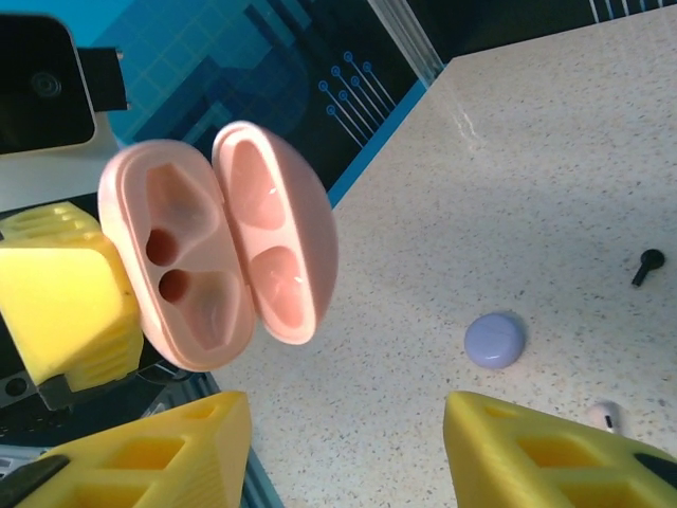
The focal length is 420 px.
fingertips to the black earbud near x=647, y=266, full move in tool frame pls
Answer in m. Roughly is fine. It's 0.23 m to the right, 0.07 m down and 0.21 m forward in the gripper's frame.
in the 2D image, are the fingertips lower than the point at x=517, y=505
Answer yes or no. No.
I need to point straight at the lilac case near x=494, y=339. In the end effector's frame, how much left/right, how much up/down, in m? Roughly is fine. To center the lilac case near x=494, y=339 on the tool axis, the gripper moves 0.13 m to the right and 0.14 m down.
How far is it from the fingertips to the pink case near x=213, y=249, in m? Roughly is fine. It's 0.05 m.
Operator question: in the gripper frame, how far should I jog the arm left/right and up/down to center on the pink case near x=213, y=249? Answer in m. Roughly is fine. The in-plane displacement from the gripper axis to the pink case near x=213, y=249 amounts to 0.03 m to the left and 0.04 m up.
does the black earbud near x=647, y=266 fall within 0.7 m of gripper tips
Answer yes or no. Yes.
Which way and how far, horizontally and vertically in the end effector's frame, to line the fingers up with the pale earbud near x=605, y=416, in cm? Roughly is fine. In the tool frame, pointing the fingers straight at the pale earbud near x=605, y=416 calls for a shift of 17 cm to the right and 14 cm down.
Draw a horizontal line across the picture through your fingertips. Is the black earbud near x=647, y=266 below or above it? The black earbud near x=647, y=266 appears above the fingertips in the picture.
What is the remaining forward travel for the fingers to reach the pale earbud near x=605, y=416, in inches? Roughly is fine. 5 in from the fingertips.
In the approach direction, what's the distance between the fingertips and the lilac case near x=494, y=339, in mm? That'd be 214 mm.
